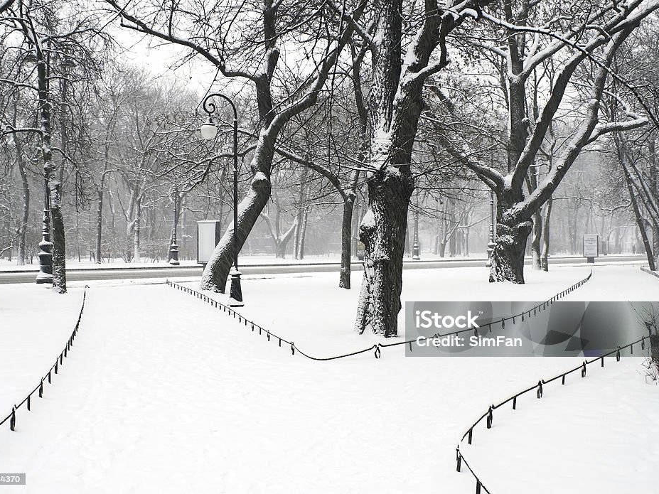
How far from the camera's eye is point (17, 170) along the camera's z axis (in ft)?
152

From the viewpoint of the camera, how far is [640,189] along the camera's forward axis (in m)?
28.9

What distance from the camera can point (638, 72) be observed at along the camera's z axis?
24.5 meters

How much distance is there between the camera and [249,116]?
31.6 meters

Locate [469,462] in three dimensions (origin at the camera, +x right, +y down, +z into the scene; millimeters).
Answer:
(1294, 1991, 5330)

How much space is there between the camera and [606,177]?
38.1 m

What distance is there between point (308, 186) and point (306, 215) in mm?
14035

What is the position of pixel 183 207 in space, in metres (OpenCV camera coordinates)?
(-12.12, -3.25, 48.16)

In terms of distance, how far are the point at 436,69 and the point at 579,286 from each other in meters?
14.2

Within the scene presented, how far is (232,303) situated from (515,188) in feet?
41.3

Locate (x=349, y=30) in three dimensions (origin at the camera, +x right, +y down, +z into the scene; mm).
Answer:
(409, -4436, 11856)

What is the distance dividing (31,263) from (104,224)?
13.3 m

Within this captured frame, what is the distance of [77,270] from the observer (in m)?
33.4

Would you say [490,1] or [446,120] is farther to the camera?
[446,120]

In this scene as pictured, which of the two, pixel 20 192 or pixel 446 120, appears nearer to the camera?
pixel 446 120

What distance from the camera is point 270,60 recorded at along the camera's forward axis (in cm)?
1981

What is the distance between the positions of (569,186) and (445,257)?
1863cm

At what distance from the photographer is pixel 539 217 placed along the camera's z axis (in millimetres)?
32625

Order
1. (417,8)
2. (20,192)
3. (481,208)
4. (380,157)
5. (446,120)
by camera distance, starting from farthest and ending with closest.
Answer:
1. (481,208)
2. (20,192)
3. (446,120)
4. (417,8)
5. (380,157)

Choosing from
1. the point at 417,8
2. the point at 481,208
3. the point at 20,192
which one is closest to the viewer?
the point at 417,8

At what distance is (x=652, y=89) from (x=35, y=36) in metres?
16.0

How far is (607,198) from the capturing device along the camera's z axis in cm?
4087

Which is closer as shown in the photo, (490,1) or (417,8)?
(490,1)
